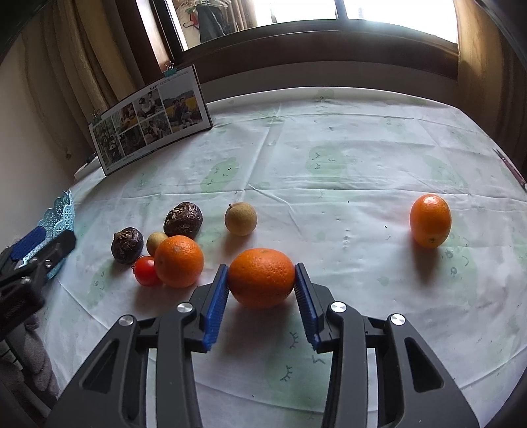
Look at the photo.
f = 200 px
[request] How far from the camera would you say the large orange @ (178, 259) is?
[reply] That's 5.0 inches.
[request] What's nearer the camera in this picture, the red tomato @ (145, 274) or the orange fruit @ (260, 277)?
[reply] The orange fruit, by the look of it.
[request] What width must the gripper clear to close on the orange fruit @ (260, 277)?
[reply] Approximately 1.5 inches.
